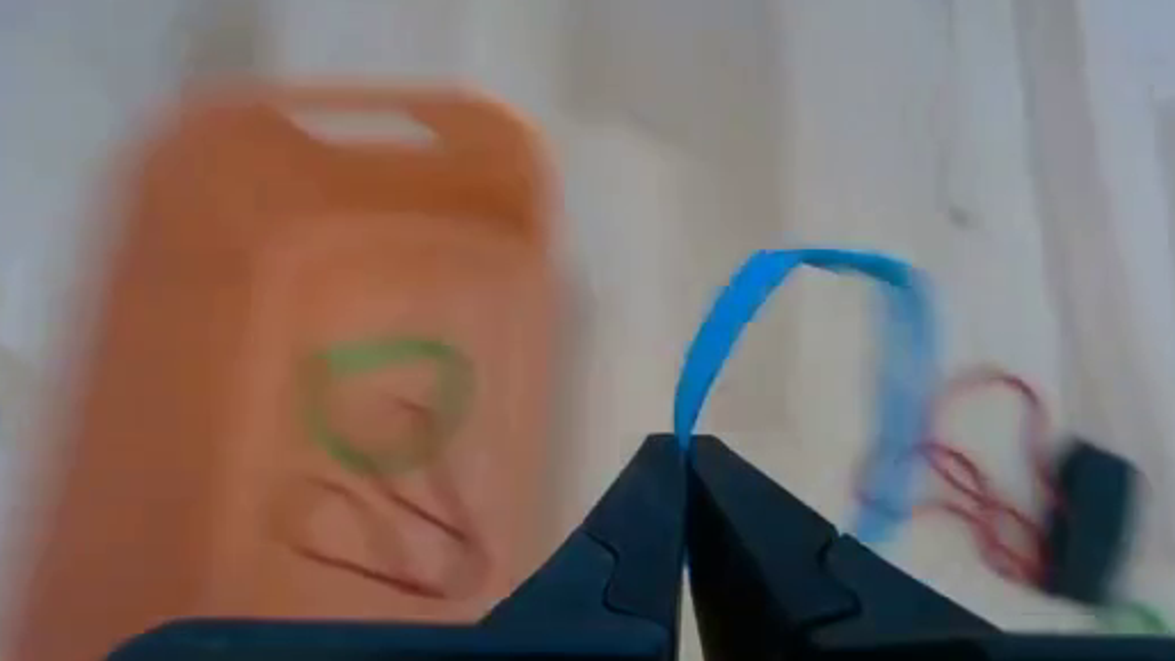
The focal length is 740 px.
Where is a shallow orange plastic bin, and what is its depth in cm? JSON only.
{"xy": [289, 332], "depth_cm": 29.9}
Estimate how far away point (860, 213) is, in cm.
28.9
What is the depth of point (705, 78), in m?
0.312
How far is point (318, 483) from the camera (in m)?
0.281
